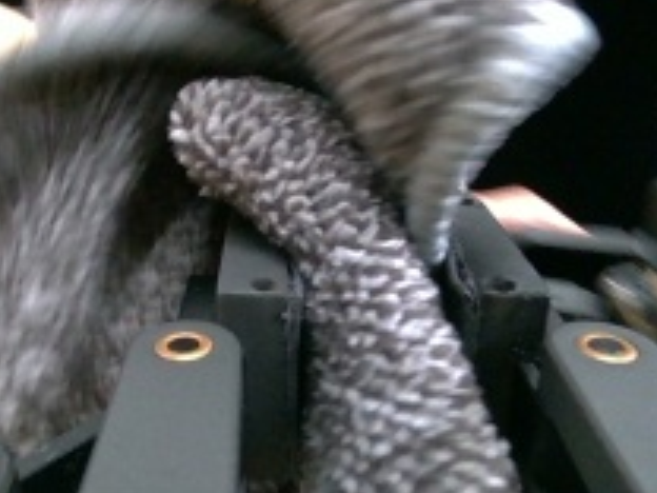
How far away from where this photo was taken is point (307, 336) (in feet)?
0.270

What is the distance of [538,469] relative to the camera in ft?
0.242

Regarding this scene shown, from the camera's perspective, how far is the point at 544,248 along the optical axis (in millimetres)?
204

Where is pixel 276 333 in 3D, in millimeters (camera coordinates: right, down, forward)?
(-6, 10, 79)

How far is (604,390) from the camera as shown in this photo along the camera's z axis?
0.216ft

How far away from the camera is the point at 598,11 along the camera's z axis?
109.9cm

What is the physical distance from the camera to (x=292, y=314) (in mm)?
80

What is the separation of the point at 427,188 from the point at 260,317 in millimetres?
26

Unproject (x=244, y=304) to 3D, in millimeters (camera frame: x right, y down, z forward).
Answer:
(-10, 7, 78)

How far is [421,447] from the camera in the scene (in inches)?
2.87

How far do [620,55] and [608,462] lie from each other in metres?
1.183

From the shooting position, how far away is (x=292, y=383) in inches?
3.17

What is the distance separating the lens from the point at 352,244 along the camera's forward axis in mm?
82

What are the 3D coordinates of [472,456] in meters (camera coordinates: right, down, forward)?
(0.015, 0.022, 0.073)
